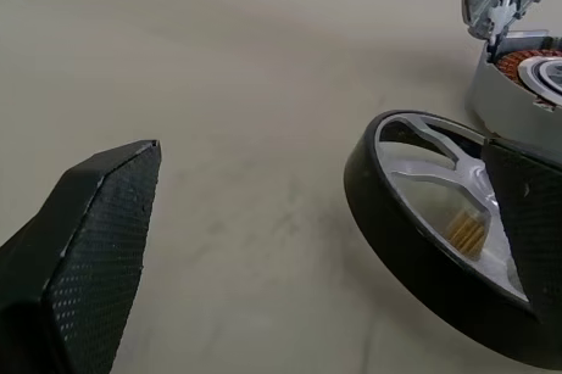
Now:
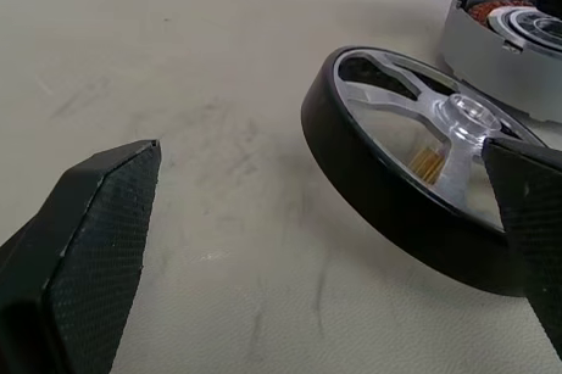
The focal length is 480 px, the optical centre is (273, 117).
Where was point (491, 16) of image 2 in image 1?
[521, 67]
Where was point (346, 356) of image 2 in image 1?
out of view
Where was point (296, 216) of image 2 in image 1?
[339, 278]
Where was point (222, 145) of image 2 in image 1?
[265, 204]
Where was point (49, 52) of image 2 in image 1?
[97, 109]
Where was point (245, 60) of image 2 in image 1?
[282, 114]
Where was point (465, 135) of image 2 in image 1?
hidden
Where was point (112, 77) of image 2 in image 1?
[157, 133]
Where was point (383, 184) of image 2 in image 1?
[427, 260]
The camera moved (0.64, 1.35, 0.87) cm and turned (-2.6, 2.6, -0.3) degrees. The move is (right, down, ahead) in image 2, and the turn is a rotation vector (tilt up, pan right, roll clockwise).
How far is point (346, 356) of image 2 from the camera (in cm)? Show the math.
Same point in image 1: out of view, so can't triangulate
Depth by eye ≈ 10.5 cm
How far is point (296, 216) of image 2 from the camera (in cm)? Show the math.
Same point in image 1: (339, 278)
Lens distortion: small
Corrected for the turn = (339, 278) rotated by (2.6, -2.6, 0.3) degrees = (315, 254)
Parallax in y = 254 - 216 = 38 px
Pixels from centre = 254 - 117 = 137 px
Depth = (focal length * move down - pixels from centre * move ahead) / parallax = (480 * 1.35 - 137 * 0.87) / 38 = (648 - 119.19) / 38 = 528.81 / 38 = 13.9 cm
